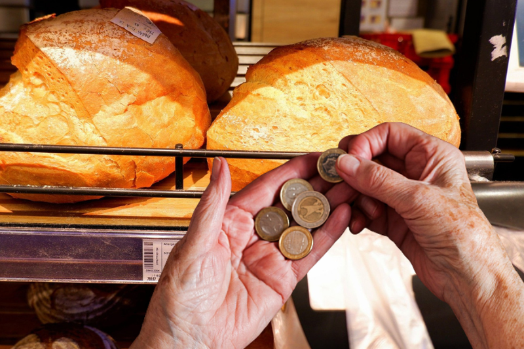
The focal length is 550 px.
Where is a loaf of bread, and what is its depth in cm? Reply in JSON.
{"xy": [325, 100], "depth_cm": 64.4}
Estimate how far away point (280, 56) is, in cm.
67.3
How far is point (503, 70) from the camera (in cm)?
66.2
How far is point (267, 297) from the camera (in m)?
0.550
